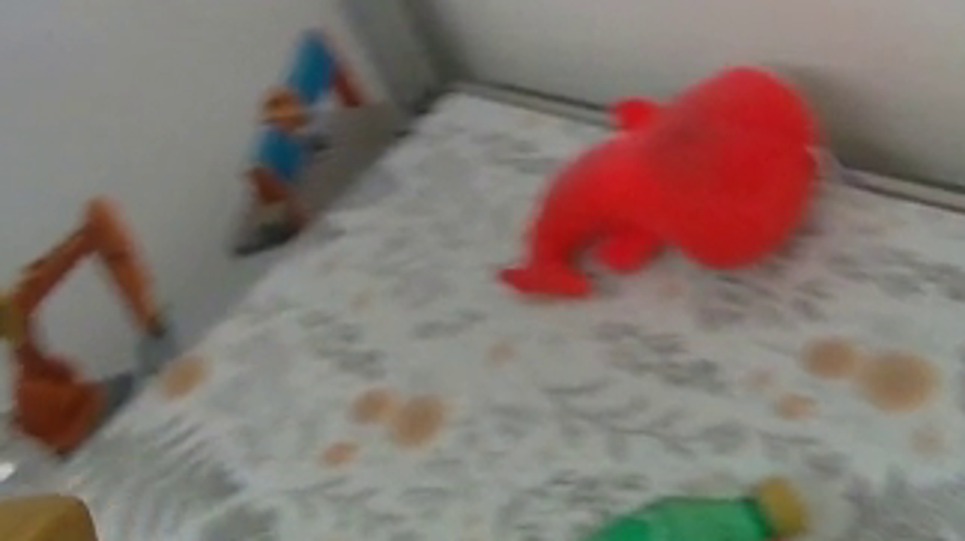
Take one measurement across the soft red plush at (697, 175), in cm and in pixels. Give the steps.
Physical size ≈ 19.0 cm
Opposite edges: (538, 205), (820, 152)
Size in the image = √((820 - 538)² + (205 - 152)²) = 287 px
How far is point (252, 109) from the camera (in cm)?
97.5
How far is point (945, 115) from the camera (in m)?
0.741
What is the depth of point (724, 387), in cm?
67.5
